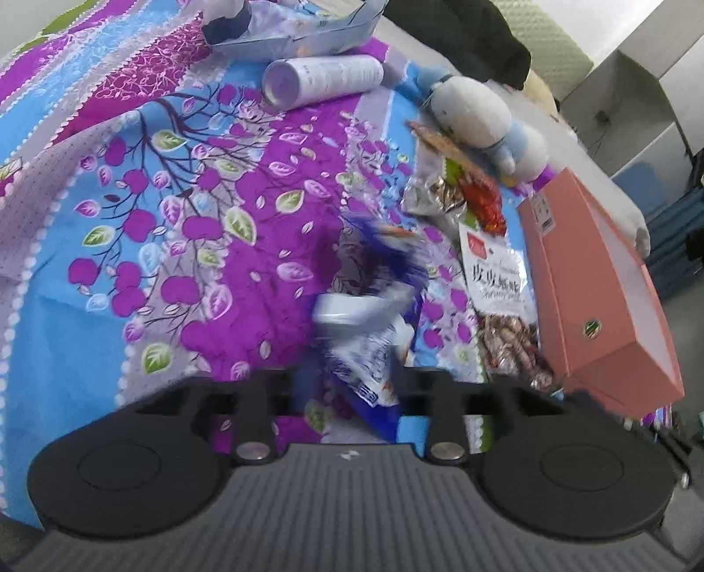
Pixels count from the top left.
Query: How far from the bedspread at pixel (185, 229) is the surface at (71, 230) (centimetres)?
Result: 8.0 cm
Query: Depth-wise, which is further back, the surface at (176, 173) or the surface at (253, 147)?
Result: The surface at (253, 147)
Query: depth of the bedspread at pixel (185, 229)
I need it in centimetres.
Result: 19.7 cm
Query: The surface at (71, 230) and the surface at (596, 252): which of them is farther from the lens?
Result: The surface at (596, 252)
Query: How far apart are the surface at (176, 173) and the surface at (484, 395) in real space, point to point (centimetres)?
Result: 23.2 cm
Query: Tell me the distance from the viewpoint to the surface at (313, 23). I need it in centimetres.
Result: 34.4 cm
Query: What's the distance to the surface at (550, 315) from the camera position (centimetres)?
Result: 34.7 cm
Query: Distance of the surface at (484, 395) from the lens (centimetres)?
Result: 8.8 cm
